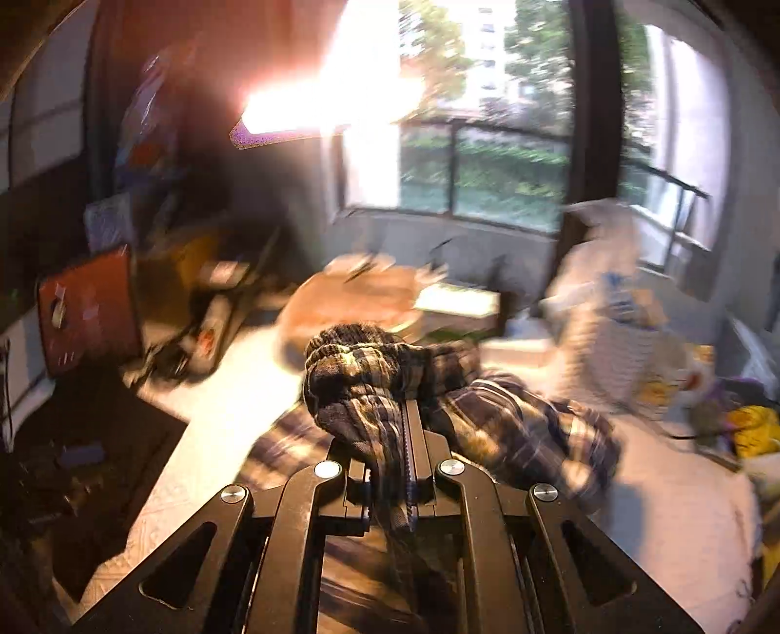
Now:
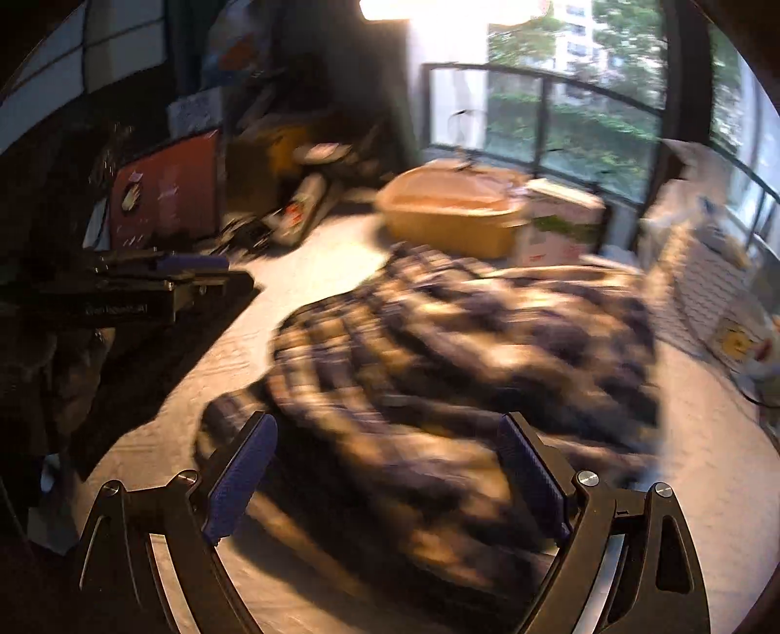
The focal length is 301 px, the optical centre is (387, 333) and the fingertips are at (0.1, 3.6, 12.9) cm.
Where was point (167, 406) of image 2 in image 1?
[132, 540]
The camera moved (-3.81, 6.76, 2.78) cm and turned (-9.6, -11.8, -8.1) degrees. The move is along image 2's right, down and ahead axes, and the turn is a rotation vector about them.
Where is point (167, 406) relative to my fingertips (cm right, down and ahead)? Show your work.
In image 1: (132, 540)
Lens distortion: too large to triangulate
Depth: about 19.8 cm
Right of the camera: about -18.6 cm
Down from the camera: about 6.1 cm
From the fingertips = (right, down, depth) - fingertips = (-18.6, 6.1, 19.8) - (0.1, 3.6, 12.9) = (-18.7, 2.5, 6.9) cm
Would the fingertips close on that exact spot? no
